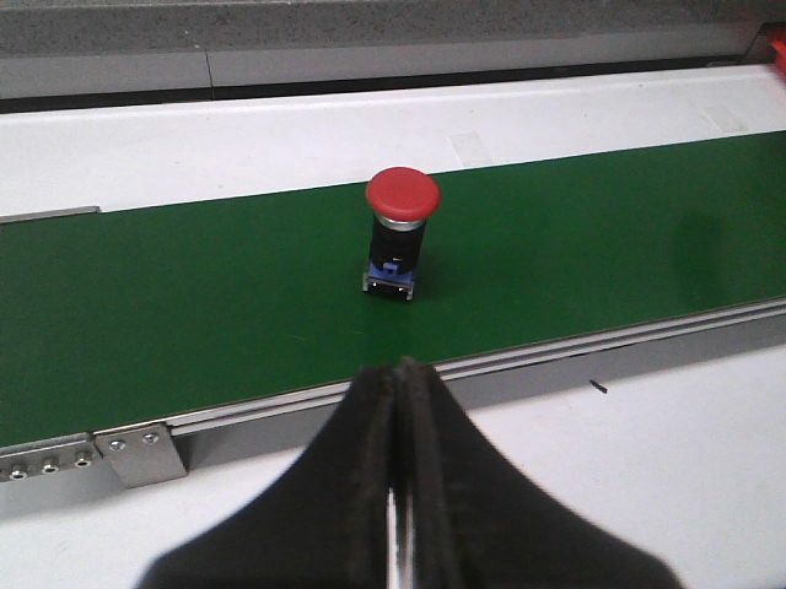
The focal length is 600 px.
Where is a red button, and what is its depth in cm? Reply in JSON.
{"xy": [402, 193], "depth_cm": 29.9}
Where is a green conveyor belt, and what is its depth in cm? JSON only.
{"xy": [145, 313], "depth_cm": 33.7}
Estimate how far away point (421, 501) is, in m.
0.077
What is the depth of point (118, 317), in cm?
33.4
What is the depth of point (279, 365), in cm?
32.3
